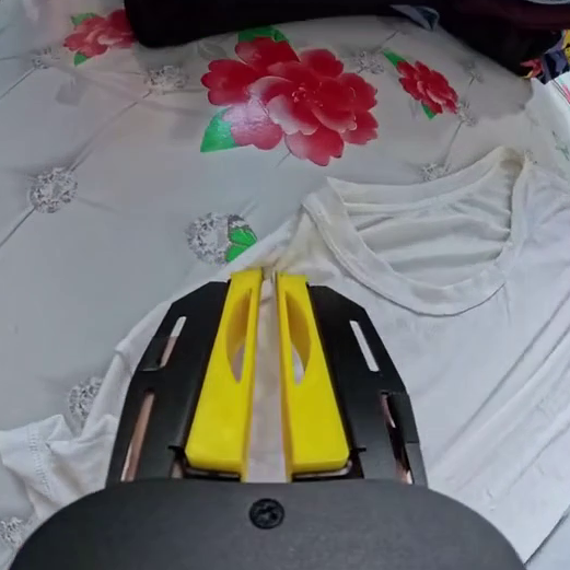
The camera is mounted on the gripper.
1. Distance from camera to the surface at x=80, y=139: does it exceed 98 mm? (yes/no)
Yes
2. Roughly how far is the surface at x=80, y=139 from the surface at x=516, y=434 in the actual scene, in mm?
Around 463 mm, point to point.
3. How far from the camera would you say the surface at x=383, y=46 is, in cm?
I'd say 29.1 cm.
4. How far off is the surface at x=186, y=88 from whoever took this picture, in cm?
Its depth is about 21.7 cm.
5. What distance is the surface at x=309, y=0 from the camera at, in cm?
Its depth is about 23.1 cm.
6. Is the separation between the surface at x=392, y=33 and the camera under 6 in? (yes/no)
No
